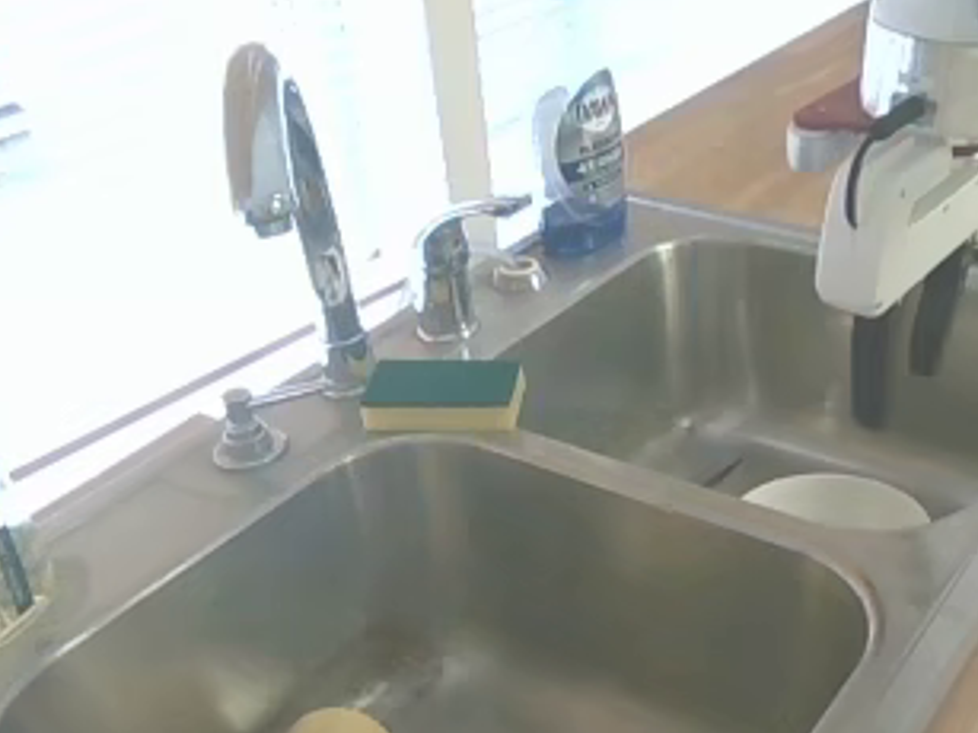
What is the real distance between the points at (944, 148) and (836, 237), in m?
0.076
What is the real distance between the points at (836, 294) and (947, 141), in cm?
9.6
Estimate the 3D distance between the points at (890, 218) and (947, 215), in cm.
7.8
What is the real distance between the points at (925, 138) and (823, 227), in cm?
7.0
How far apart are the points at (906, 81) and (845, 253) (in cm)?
9.0
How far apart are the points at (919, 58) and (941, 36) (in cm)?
1.5
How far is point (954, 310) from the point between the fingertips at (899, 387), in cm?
5.6
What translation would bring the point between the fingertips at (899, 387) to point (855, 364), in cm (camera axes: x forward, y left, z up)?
-5.4, 3.5, 1.0
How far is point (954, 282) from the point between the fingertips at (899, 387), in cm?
7.0
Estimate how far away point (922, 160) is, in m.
0.611
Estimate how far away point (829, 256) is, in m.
0.619
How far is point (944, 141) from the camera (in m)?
0.628
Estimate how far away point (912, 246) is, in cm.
63.8
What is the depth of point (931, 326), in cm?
76.6
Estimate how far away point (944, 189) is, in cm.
65.6
